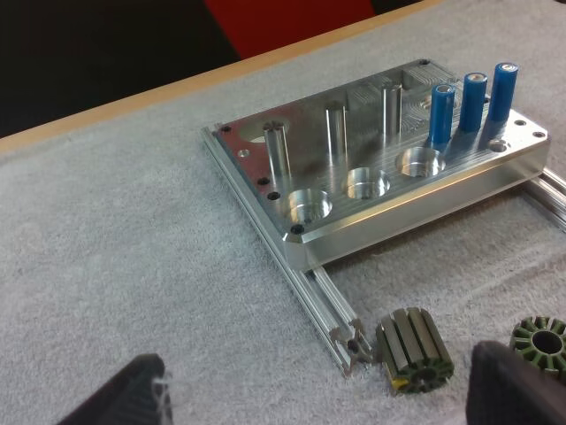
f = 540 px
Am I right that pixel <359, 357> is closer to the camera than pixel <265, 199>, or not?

yes

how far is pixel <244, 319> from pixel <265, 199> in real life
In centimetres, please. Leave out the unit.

9.5

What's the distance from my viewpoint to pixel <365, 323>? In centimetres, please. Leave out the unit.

39.8

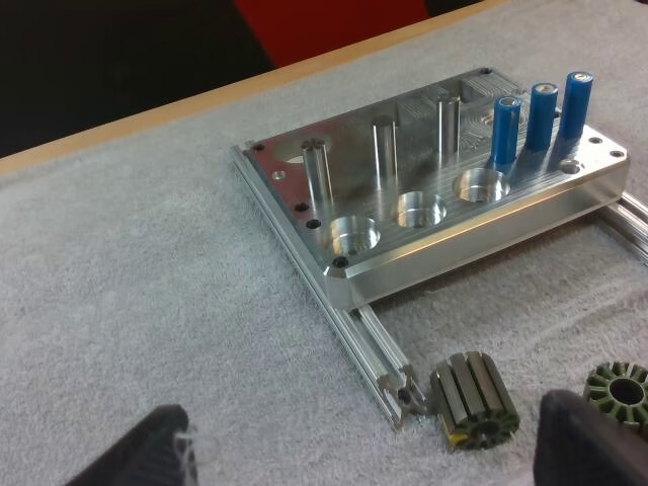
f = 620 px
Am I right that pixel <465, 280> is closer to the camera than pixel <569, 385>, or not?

no

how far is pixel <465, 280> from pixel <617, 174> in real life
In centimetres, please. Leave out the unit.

13.3

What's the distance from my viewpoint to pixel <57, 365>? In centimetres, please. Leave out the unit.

43.4

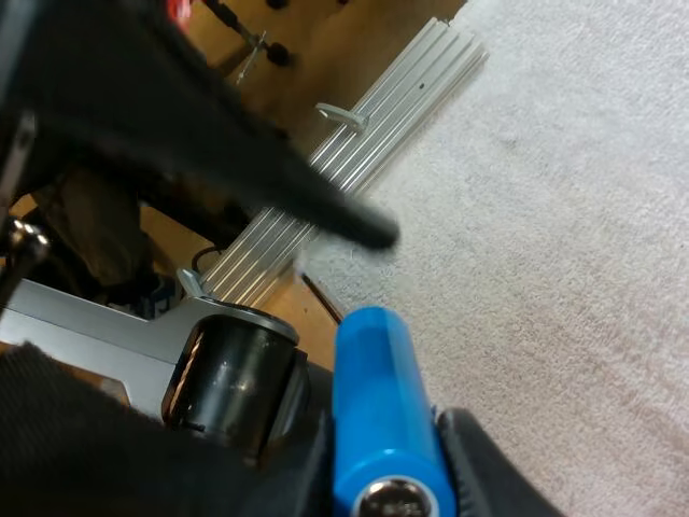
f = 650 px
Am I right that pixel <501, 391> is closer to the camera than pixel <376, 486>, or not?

no

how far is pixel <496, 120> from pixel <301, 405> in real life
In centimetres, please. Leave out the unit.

29.3

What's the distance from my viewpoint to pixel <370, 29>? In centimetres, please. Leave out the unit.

192.2

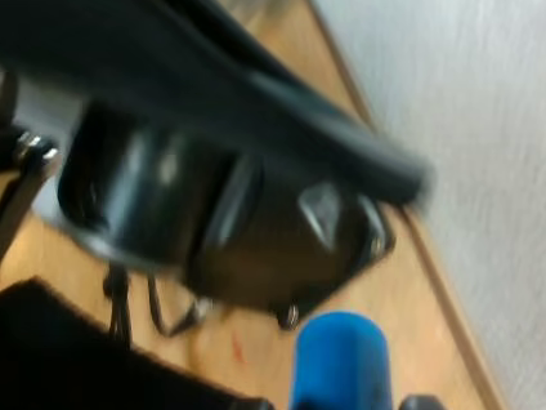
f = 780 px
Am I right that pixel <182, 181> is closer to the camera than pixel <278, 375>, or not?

yes

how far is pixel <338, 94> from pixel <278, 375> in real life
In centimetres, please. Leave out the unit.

17.5

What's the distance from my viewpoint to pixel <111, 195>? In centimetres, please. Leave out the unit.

35.8

